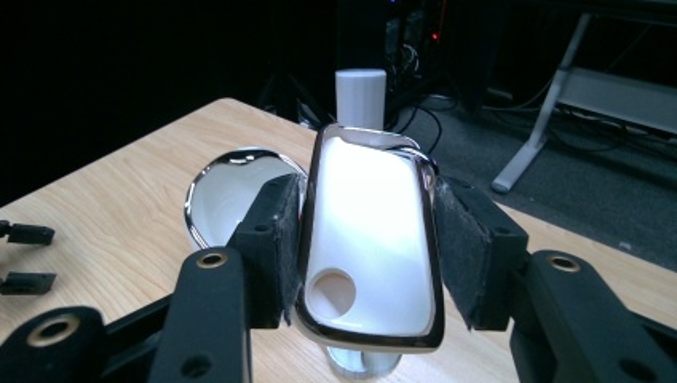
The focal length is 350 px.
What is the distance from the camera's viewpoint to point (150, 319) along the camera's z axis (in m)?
0.07

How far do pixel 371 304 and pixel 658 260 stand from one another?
145.4 cm

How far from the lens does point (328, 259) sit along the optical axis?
3.61 inches

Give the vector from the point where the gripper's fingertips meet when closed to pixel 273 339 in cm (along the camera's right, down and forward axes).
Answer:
(-6.9, 13.3, 21.3)

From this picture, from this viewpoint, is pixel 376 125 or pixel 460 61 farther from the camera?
pixel 460 61

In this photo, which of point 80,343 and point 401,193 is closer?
point 80,343

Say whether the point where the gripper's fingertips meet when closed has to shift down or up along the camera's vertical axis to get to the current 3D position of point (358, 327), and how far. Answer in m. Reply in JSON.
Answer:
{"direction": "down", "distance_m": 0.026}

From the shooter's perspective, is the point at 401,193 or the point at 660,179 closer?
the point at 401,193

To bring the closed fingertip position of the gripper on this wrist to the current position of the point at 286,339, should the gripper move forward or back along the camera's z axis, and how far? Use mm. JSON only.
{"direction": "forward", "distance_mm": 212}

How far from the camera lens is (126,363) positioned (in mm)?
61

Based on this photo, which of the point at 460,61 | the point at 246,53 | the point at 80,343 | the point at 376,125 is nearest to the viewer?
the point at 80,343

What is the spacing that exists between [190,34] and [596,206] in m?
1.57

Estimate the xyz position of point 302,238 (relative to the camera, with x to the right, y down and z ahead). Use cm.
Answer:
(-1.0, 1.3, 9.6)

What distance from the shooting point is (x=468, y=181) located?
4.689ft

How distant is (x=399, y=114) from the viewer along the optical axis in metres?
1.84

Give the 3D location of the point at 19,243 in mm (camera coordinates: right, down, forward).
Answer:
(-378, 62, 410)

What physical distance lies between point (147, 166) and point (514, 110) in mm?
1728

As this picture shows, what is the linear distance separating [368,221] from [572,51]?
4.835ft

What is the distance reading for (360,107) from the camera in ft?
0.42

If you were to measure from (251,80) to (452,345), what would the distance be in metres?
1.36

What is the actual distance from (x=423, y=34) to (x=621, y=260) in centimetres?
165.8

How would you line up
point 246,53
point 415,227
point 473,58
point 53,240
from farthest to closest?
1. point 473,58
2. point 246,53
3. point 53,240
4. point 415,227

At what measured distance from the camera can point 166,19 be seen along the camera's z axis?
1.06 m

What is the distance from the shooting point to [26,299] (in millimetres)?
376

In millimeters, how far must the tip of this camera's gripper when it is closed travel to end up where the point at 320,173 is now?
19

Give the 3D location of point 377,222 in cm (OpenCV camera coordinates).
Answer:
(1.1, 0.9, 9.8)

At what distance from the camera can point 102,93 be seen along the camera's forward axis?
0.98m
